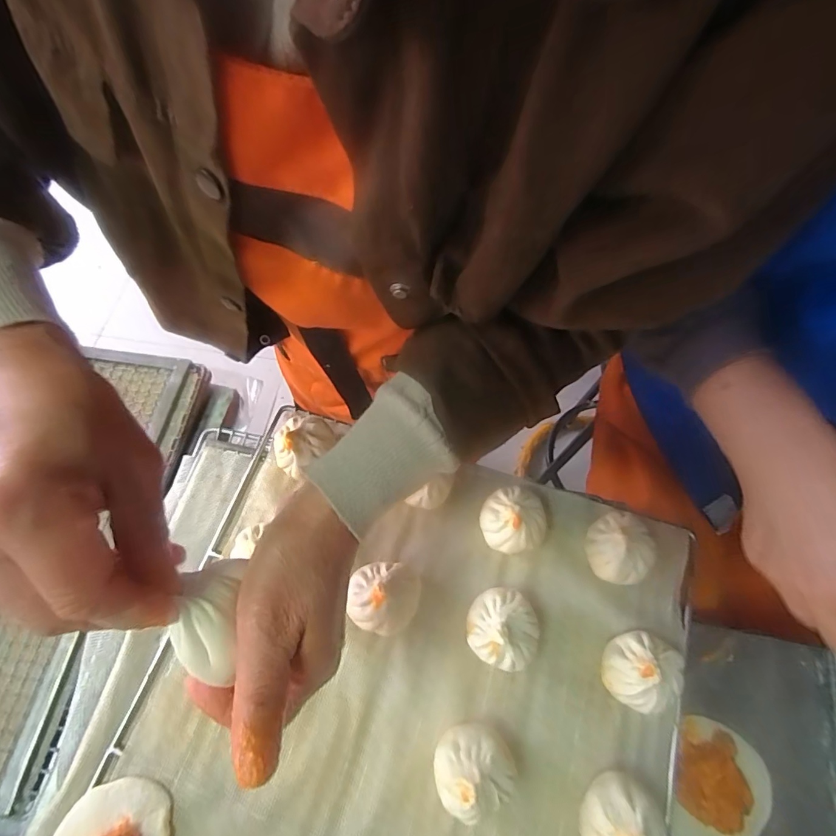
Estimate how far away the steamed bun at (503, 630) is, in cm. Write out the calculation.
Edge pixels: (503, 587), (503, 671)
Physical span ≈ 6.3 cm
Span in pixels = 671 - 587 = 84 px
Focal length ≈ 460 px
Distance from the camera = focal length * physical span / span in pixels = 460 * 6.3 / 84 = 34.5 cm
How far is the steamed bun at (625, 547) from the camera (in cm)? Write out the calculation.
Edge pixels: (621, 510), (621, 585)
Physical span ≈ 6.0 cm
Span in pixels = 585 - 510 = 75 px
Distance from the camera = focal length * physical span / span in pixels = 460 * 6.0 / 75 = 36.8 cm
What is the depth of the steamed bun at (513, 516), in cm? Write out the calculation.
Edge pixels: (513, 485), (513, 554)
Physical span ≈ 5.7 cm
Span in pixels = 554 - 485 = 69 px
Distance from the camera = focal length * physical span / span in pixels = 460 * 5.7 / 69 = 38.0 cm
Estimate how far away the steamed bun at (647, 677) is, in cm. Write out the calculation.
Edge pixels: (642, 630), (642, 714)
Physical span ≈ 6.0 cm
Span in pixels = 714 - 630 = 84 px
Distance from the camera = focal length * physical span / span in pixels = 460 * 6.0 / 84 = 32.9 cm
